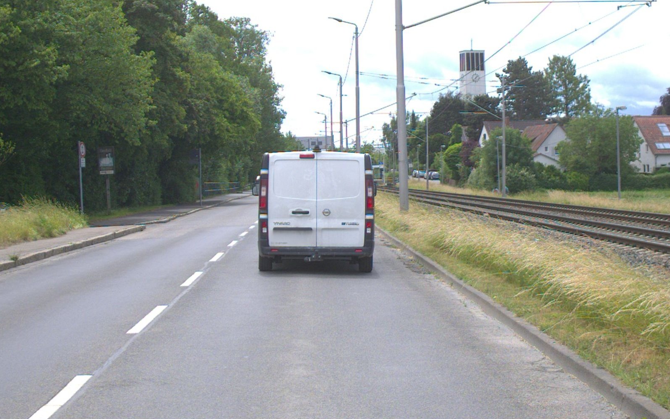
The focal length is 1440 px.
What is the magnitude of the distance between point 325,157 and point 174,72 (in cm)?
4544

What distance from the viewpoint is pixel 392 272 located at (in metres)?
23.4

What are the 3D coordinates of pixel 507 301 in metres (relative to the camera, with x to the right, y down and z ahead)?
(1.95, 1.03, 16.26)

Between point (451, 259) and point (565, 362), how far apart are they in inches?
503

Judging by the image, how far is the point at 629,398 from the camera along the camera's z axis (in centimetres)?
943

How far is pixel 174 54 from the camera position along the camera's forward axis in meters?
64.7

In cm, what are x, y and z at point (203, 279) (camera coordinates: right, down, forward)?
(-193, 101, 2115)

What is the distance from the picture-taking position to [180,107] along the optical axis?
215ft

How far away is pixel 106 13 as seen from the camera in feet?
174

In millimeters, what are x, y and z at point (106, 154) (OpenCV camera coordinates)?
(-10243, -2473, 64673)

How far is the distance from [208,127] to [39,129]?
1978 cm

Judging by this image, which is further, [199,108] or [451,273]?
[199,108]

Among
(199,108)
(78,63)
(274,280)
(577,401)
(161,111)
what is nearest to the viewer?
(577,401)

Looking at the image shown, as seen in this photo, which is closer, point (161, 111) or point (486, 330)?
point (486, 330)

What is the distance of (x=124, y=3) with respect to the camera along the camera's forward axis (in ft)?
179

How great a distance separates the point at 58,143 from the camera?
177 ft

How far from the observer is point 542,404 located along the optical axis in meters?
9.80

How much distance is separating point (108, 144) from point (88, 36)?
857cm

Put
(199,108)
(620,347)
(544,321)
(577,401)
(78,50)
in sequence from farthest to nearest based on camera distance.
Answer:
(199,108) → (78,50) → (544,321) → (620,347) → (577,401)

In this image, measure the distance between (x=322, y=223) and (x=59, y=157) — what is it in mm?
36887

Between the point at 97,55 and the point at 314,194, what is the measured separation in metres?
32.5

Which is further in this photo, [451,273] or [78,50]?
[78,50]

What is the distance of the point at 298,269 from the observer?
23.6m
